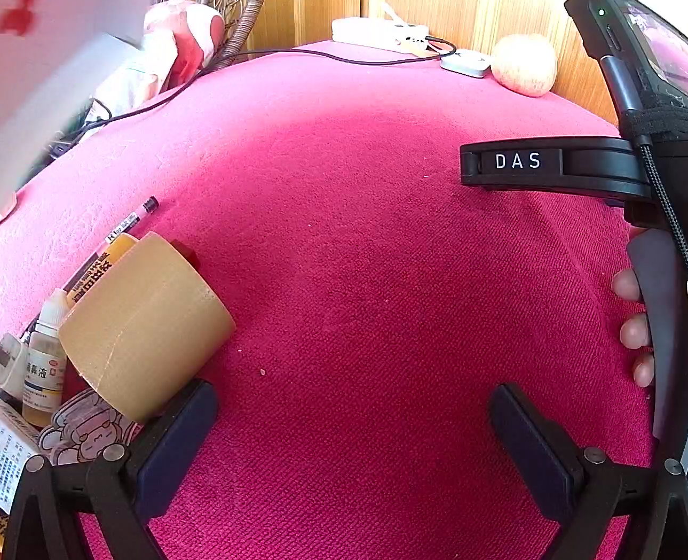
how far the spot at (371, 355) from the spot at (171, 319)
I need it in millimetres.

approx 73 mm

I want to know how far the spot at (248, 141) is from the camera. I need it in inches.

It's 8.9 in away.

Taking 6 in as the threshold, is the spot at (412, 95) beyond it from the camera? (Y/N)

Y

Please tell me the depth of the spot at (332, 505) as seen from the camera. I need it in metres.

0.088 m or so.

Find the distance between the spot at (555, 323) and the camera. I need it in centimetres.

Roughly 12.9 cm from the viewpoint.

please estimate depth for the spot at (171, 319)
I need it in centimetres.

It's about 8.7 cm away.

